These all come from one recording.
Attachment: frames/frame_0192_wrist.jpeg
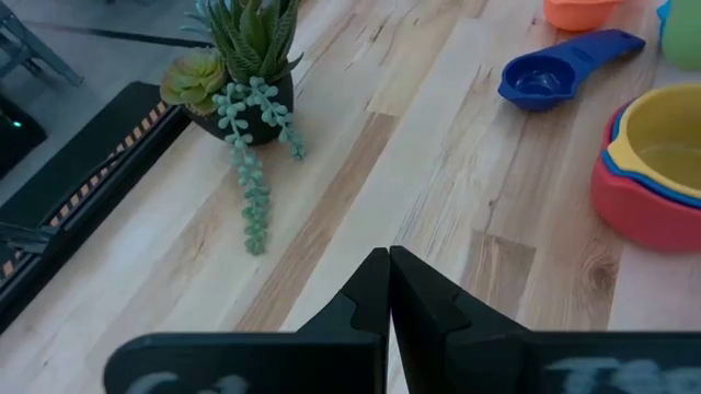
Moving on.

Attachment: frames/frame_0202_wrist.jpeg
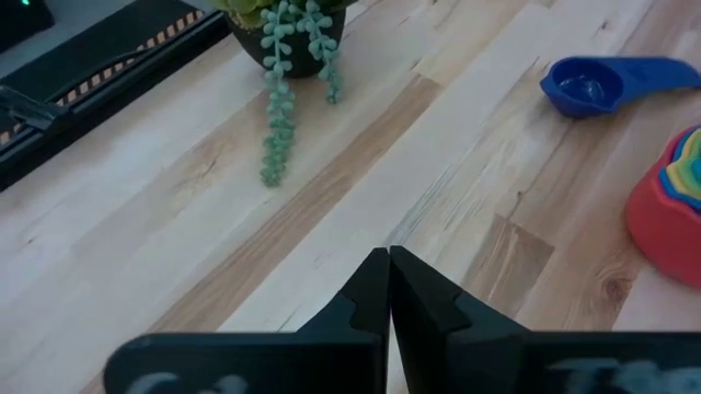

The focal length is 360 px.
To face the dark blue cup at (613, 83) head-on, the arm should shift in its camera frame up.
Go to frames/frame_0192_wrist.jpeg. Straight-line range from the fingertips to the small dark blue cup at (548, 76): 25.1 cm.
